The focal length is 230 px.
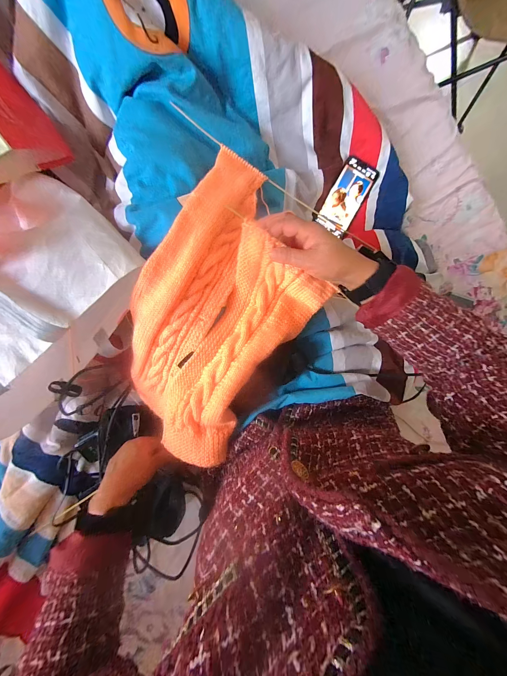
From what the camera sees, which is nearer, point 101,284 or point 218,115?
point 101,284

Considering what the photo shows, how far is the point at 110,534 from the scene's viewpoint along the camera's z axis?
29.4cm

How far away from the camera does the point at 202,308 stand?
1.109 ft

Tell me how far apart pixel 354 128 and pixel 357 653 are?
2.121ft

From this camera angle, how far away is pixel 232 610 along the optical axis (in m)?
0.154

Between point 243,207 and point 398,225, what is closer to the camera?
point 243,207

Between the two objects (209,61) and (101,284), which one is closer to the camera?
(101,284)

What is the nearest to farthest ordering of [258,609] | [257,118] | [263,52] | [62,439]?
[258,609]
[263,52]
[257,118]
[62,439]

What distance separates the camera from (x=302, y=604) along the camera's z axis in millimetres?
158

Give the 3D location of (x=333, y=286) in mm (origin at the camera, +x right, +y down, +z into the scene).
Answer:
(119, -77, 344)

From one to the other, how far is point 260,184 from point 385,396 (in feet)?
1.321

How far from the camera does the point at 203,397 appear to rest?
0.323 m

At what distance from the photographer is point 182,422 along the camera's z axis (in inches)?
13.26

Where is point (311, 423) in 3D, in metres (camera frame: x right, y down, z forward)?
(0.086, 0.128, 0.346)

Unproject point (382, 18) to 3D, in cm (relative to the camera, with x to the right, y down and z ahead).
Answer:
(25.4, -62.8, 45.6)

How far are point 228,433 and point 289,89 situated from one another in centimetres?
56.6

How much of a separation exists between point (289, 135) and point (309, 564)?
0.600 m

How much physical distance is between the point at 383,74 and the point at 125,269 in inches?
24.91

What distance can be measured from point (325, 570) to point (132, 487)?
0.283 meters

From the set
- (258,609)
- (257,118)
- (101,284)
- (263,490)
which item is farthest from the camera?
(257,118)

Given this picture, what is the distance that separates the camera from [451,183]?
0.495 m

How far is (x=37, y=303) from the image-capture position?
0.288m

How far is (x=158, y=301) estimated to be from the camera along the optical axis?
12.29 inches
